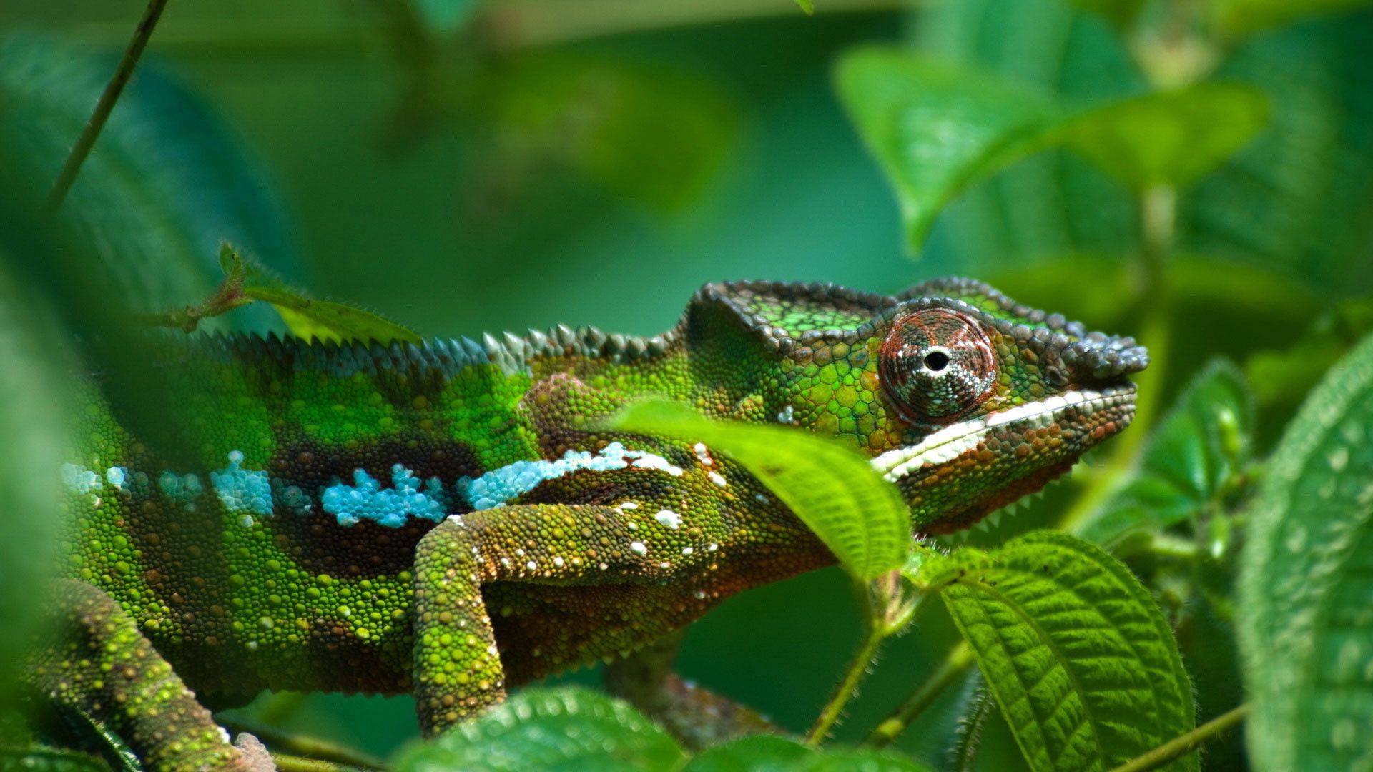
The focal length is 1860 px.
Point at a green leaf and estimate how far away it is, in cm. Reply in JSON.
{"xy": [804, 481], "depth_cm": 23.2}
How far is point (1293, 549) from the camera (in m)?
0.217
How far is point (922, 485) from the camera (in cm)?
28.8
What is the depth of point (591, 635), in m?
0.292
